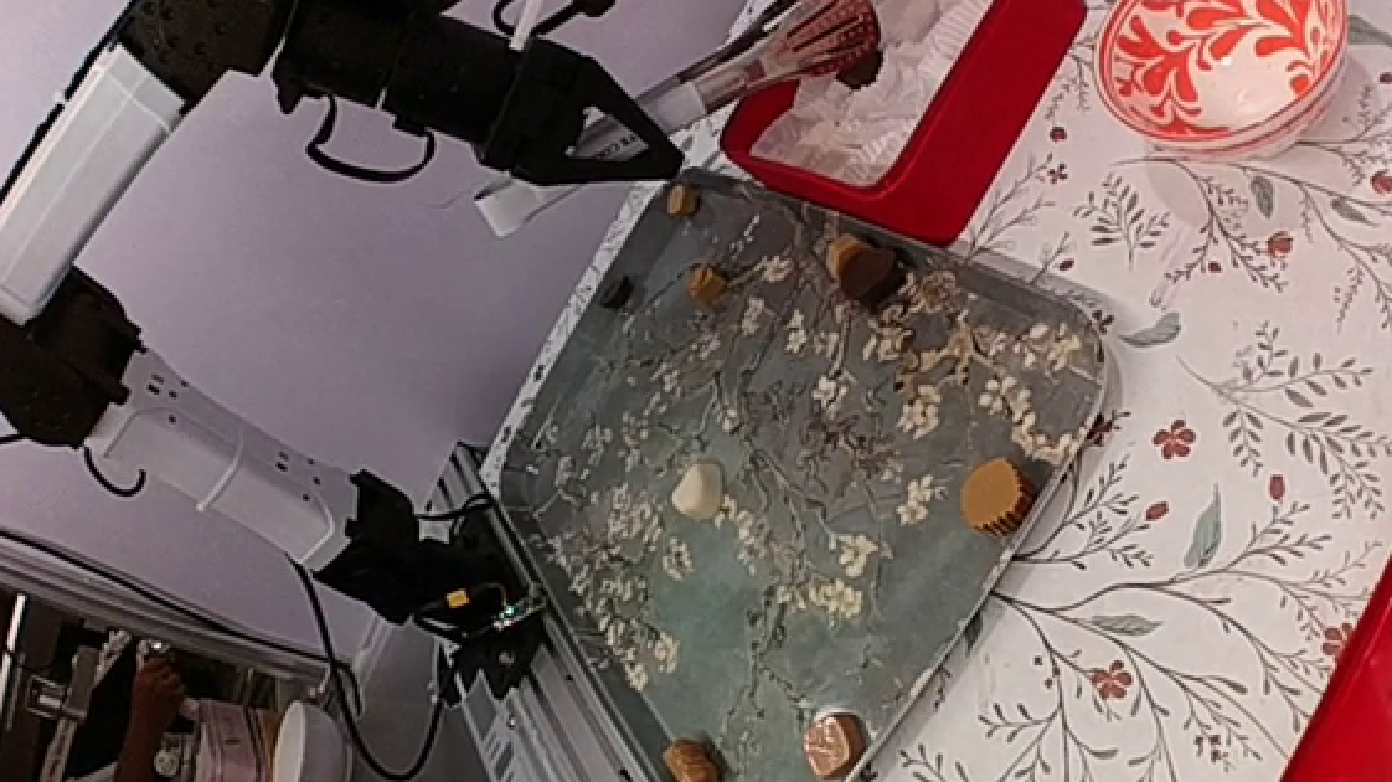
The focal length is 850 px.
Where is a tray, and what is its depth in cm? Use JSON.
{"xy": [839, 574], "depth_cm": 39.8}
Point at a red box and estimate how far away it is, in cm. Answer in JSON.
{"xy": [939, 179], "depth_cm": 40.4}
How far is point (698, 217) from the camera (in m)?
0.623
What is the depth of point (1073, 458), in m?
0.325
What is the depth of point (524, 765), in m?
0.544
